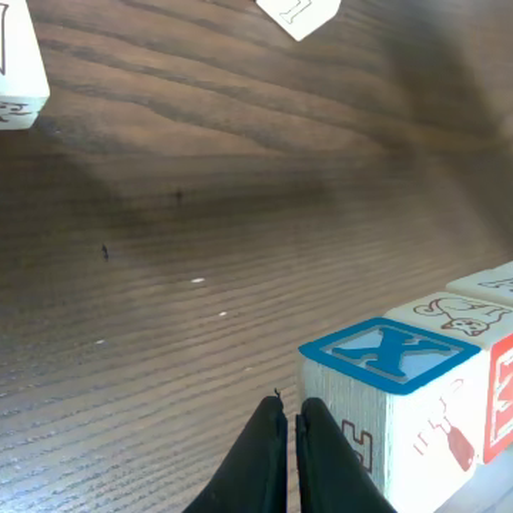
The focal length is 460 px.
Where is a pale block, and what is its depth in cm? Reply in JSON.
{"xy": [396, 376], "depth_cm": 8.8}
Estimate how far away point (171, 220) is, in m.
0.18
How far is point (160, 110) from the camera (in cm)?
18.7
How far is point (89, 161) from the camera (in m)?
0.17
